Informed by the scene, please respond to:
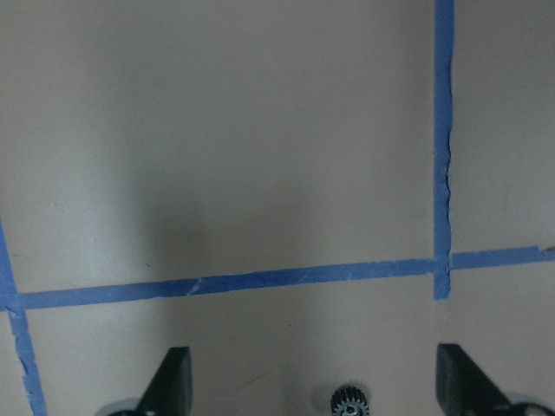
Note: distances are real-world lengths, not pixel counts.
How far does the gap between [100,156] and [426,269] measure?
18.8cm

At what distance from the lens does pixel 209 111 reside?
0.208m

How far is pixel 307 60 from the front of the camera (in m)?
0.204

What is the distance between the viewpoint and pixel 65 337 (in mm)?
231

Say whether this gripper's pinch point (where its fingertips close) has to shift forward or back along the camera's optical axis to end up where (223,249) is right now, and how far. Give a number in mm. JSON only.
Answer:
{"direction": "forward", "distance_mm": 63}

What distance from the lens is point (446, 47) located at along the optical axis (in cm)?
20.4

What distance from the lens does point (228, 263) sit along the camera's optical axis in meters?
0.225

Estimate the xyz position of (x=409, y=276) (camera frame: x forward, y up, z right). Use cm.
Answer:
(22.8, -3.8, 7.4)

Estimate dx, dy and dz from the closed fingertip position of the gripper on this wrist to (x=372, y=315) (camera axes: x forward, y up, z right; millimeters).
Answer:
(72, -3, 41)

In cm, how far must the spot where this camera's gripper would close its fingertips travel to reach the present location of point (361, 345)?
8.6

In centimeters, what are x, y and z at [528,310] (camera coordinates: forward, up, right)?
(23.3, -5.9, 14.5)

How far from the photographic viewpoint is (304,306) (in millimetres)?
230

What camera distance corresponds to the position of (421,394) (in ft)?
0.797

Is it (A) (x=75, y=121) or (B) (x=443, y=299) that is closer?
(A) (x=75, y=121)

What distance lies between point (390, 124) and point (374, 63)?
3.2cm

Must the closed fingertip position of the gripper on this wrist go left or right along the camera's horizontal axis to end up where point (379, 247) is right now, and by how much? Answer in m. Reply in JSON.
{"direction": "right", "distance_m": 0.043}

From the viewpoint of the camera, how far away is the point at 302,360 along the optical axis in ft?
0.777

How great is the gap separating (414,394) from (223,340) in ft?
0.393

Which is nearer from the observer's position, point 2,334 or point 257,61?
point 257,61

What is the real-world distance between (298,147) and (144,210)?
0.295ft

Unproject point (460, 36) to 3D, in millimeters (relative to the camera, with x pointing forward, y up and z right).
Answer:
(203, 88, 91)

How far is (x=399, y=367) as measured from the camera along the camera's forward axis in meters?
0.239

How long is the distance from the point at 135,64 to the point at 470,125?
17.6 cm

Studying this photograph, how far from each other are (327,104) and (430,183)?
0.070m
